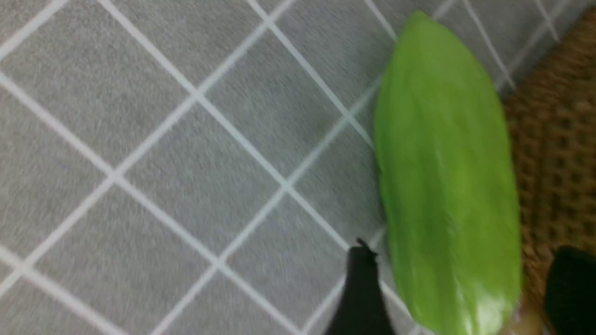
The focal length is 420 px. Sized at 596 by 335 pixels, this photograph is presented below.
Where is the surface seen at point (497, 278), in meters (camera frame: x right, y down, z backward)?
(0.073, 0.040, -0.158)

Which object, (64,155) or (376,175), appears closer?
(64,155)

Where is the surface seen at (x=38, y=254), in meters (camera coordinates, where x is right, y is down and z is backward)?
(-0.085, 0.027, -0.136)

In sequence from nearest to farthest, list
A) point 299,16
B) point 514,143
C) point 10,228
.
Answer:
point 10,228 < point 299,16 < point 514,143

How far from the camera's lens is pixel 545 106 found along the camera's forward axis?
0.200 meters

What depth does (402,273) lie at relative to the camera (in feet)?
0.571

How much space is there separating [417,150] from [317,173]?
0.140 feet

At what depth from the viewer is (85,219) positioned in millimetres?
141

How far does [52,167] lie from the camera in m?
0.137

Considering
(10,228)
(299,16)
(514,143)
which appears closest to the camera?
(10,228)

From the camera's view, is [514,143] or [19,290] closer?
[19,290]

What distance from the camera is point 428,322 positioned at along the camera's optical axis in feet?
0.551

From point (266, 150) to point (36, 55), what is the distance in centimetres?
8.3

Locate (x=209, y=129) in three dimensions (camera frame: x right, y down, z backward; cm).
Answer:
(-3.4, -1.6, -15.7)

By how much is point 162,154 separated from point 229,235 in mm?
39

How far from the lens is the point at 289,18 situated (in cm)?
16.8

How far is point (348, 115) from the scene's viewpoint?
181 mm

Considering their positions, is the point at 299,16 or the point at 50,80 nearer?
the point at 50,80

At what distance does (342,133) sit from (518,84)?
0.108m

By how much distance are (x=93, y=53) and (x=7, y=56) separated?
25 mm

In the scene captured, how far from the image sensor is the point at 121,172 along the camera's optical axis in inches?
5.72

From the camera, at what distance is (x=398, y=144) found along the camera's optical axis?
0.161 metres
